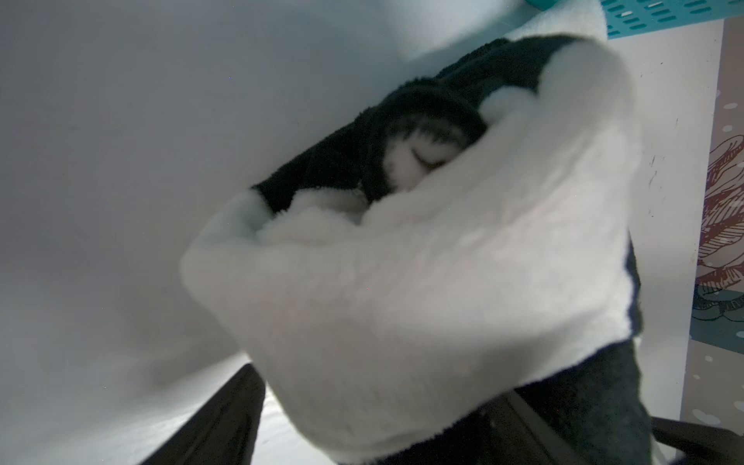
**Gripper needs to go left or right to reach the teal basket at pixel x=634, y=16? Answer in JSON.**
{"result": "right"}

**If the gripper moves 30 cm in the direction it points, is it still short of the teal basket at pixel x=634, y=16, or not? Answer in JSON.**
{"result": false}

